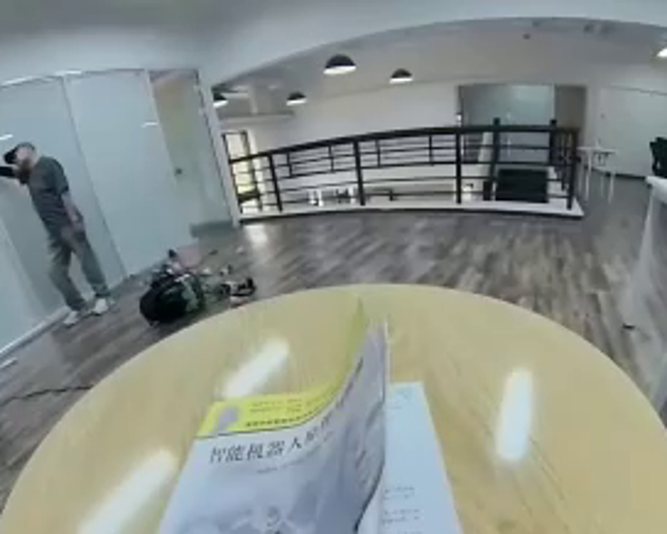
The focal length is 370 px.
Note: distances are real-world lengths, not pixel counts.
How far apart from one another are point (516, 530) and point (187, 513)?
20.6 centimetres

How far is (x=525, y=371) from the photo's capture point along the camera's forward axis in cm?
30.1

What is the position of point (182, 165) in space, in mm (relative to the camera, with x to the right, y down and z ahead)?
(-2084, -1493, 5293)

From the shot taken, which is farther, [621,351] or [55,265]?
[55,265]

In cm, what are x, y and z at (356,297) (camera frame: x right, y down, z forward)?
(3.2, 4.1, 51.4)

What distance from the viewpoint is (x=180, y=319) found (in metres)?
2.567

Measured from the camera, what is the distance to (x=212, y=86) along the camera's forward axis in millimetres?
5516

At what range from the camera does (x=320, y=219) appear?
505.1 centimetres

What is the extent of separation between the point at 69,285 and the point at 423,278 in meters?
3.050

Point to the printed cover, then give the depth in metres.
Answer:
(248,498), 0.196 metres

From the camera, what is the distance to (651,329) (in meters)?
1.544

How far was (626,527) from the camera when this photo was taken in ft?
0.451

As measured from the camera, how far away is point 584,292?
2.007m

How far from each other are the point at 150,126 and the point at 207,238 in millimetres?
1613

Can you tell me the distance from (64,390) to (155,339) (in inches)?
25.87

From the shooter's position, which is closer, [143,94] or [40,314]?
[40,314]

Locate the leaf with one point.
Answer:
(364, 498)

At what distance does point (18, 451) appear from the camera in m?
1.431

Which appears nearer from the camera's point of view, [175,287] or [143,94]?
[175,287]
